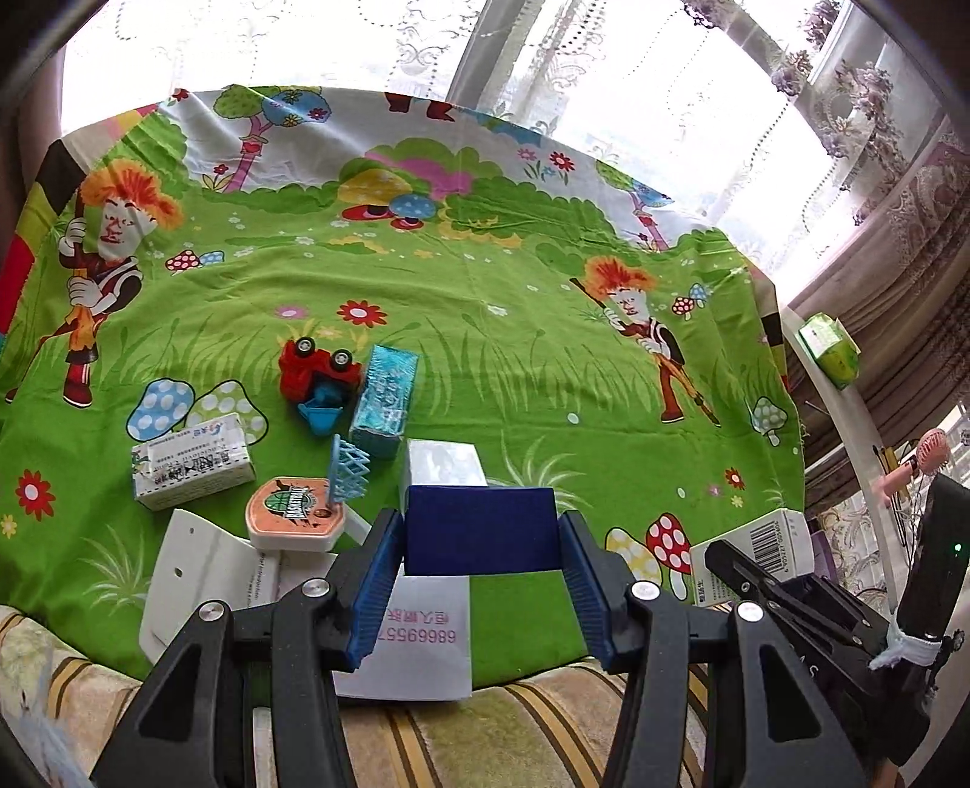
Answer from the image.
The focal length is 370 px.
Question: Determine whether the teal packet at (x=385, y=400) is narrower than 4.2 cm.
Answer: yep

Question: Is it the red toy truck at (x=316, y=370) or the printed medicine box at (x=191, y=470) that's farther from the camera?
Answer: the red toy truck

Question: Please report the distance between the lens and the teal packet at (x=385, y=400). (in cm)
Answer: 21.1 cm

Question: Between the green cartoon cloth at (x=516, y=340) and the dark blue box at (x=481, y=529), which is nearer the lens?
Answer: the dark blue box

